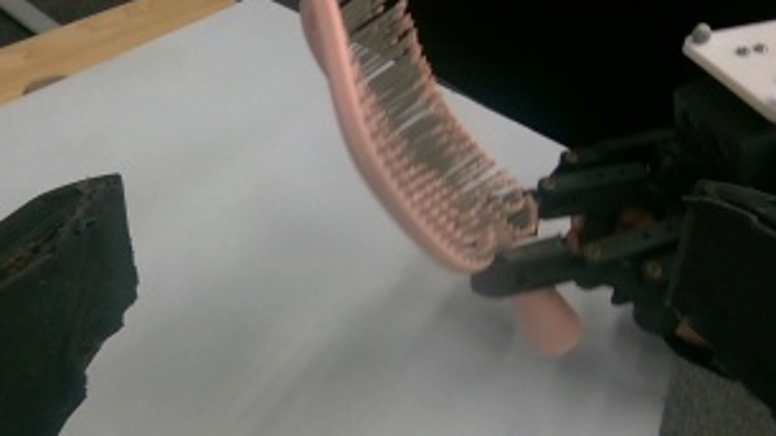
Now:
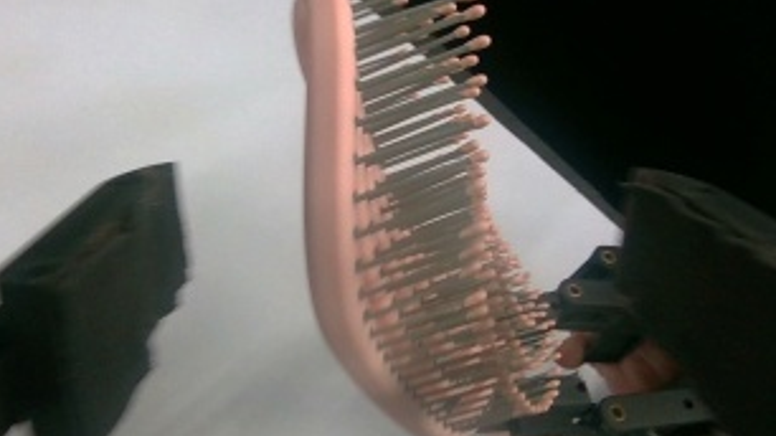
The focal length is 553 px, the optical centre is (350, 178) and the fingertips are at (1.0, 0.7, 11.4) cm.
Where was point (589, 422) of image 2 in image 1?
[577, 266]
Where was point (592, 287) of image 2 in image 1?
[563, 180]
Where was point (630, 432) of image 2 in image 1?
[608, 263]
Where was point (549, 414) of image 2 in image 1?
[544, 263]
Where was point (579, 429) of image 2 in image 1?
[570, 271]
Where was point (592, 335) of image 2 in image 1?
[580, 220]
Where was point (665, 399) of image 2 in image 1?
[634, 234]
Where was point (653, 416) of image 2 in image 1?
[624, 247]
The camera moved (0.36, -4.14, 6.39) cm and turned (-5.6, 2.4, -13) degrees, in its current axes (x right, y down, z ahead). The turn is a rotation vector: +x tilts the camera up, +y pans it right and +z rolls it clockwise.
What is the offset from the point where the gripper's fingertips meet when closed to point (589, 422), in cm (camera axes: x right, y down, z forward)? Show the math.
Match in image 1: (577, 266)
Lens distortion: small
Corrected for the turn = (577, 266) rotated by (5.6, -2.4, 13) degrees = (529, 255)
Parallax in y = 255 - 422 = -167 px
Pixels from centre = 255 - 178 = 77 px
Depth = (focal length * move down - pixels from centre * move ahead) / parallax = (553 * (-4.14) - 77 * 6.39) / (-167) = (-2289.42 - 492.03) / (-167) = -2781.45 / (-167) = 16.7 cm
Right of the camera = (x - centre x) * depth / focal length = (589 - 350) * 16.7 / 553 = 7.2 cm
Down from the camera = (y - centre y) * depth / focal length = (422 - 178) * 16.7 / 553 = 7.4 cm
Offset = (right, down, depth) - fingertips = (7.2, 7.4, 16.7) - (1.0, 0.7, 11.4) = (6.2, 6.7, 5.3) cm
Is that point where the fingertips would close? no
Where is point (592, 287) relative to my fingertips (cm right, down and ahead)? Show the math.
Match in image 1: (563, 180)
Lens distortion: small
Corrected for the turn = (563, 180) rotated by (5.6, -2.4, 13) degrees = (537, 171)
Parallax in y = 171 - 287 = -116 px
Pixels from centre = 171 - 178 = -7 px
Depth = (focal length * move down - pixels from centre * move ahead) / parallax = (553 * (-4.14) - (-7) * 6.39) / (-116) = (-2289.42 - (-44.73)) / (-116) = -2244.69 / (-116) = 19.4 cm
Right of the camera = (x - centre x) * depth / focal length = (592 - 350) * 19.4 / 553 = 8.5 cm
Down from the camera = (y - centre y) * depth / focal length = (287 - 178) * 19.4 / 553 = 3.8 cm
Offset = (right, down, depth) - fingertips = (8.5, 3.8, 19.4) - (1.0, 0.7, 11.4) = (7.5, 3.1, 8.0) cm
Is that point where the fingertips would close? no
